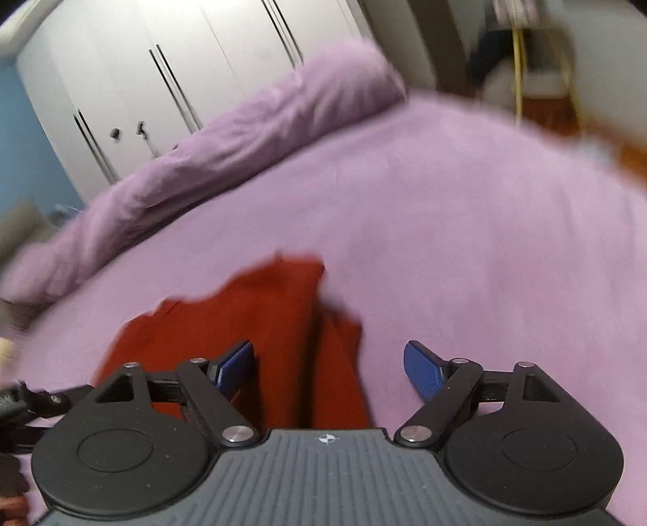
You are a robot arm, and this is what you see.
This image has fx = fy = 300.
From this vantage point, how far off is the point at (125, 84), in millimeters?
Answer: About 1384 millimeters
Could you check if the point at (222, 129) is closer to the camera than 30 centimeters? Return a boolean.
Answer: False
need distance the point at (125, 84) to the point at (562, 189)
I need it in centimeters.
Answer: About 234 centimeters
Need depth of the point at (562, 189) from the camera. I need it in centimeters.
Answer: About 20 centimeters
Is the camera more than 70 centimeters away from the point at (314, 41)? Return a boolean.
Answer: True
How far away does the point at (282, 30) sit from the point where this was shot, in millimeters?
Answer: About 1393 millimeters
